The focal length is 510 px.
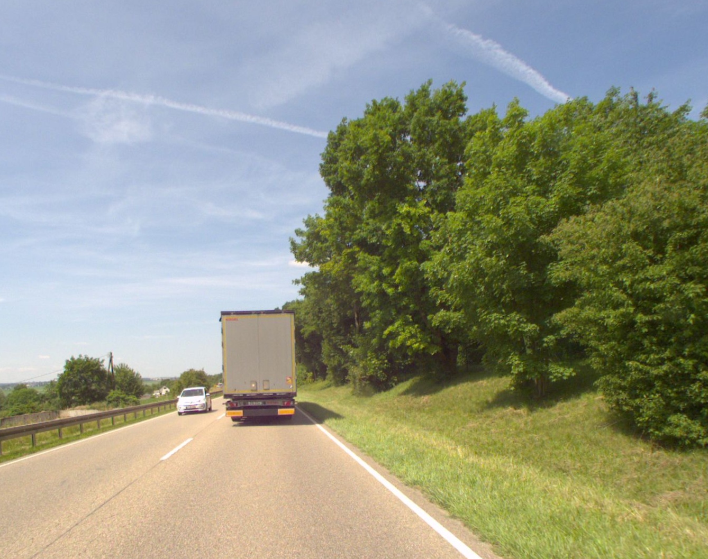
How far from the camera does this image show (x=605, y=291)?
1081 centimetres

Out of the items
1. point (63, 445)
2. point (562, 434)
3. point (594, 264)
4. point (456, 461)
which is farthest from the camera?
point (63, 445)

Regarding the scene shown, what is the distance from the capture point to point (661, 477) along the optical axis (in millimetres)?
8230

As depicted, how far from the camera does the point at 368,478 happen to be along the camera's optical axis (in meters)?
7.58

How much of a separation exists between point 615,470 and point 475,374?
19.1 metres

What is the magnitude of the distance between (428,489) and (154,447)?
7973mm

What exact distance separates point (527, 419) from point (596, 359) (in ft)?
13.5

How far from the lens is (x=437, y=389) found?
2739 cm

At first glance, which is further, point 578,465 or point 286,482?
point 578,465

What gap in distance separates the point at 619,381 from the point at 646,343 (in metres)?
1.42

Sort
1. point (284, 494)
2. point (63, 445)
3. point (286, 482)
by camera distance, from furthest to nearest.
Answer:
point (63, 445), point (286, 482), point (284, 494)

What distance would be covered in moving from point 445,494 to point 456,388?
2030cm

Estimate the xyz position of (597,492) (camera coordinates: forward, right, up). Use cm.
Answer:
(724, 324, -288)

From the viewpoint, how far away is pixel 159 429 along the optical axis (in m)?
17.0

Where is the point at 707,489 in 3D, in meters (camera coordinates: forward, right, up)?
(7.53, 4.72, -2.87)

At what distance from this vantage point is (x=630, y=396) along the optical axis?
35.5 ft

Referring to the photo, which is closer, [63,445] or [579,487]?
[579,487]

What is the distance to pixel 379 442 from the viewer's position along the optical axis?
10983 millimetres

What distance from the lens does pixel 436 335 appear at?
27.7 metres

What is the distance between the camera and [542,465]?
9.44 metres

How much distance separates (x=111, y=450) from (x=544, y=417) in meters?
11.8

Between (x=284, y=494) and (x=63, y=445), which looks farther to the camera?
(x=63, y=445)

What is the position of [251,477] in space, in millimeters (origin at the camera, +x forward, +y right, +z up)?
(7550, -1612, -3058)
